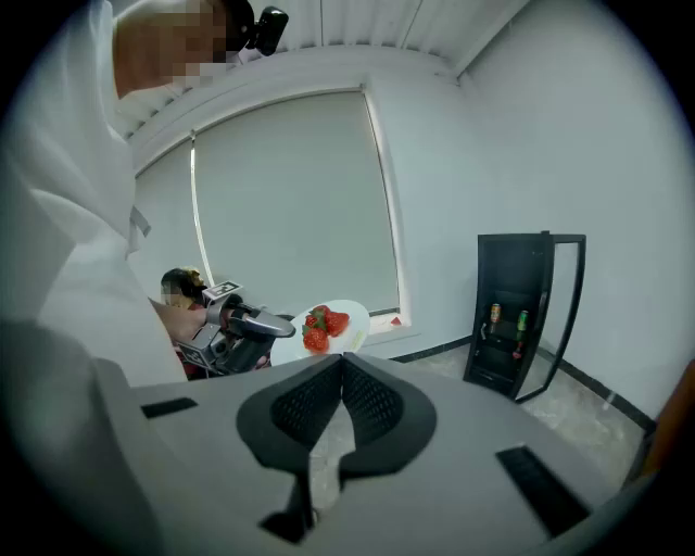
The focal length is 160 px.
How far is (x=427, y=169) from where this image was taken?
3.482ft

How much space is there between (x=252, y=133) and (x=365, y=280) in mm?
1596

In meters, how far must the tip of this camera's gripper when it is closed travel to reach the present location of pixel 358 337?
0.111

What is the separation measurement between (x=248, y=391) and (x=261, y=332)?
20.2cm

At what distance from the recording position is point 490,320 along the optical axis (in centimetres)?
88.7

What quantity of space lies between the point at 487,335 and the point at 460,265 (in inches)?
22.55

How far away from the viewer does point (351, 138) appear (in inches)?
42.85

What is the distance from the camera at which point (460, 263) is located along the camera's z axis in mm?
1179

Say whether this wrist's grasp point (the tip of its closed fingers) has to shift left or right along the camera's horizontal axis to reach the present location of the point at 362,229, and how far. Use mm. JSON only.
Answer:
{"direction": "right", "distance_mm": 112}

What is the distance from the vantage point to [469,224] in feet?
3.696

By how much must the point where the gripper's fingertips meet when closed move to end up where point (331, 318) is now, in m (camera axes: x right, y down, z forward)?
(-0.016, 0.009, 0.118)

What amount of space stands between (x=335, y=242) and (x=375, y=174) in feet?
2.049

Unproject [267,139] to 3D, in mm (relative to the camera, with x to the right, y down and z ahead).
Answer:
(-664, -1112, 1044)

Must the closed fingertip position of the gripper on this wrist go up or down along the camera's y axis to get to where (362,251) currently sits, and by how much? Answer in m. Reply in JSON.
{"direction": "up", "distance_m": 0.230}

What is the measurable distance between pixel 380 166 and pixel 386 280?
912 mm

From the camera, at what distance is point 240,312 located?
0.233 metres

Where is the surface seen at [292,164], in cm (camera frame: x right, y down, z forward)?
(-43.6, -86.1, 110.8)

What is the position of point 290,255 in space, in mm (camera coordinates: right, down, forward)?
(-451, -145, 1233)

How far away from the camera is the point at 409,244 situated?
1.156m

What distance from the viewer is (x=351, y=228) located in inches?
47.94

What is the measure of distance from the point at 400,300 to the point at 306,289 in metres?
0.778

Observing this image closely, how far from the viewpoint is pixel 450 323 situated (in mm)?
1264
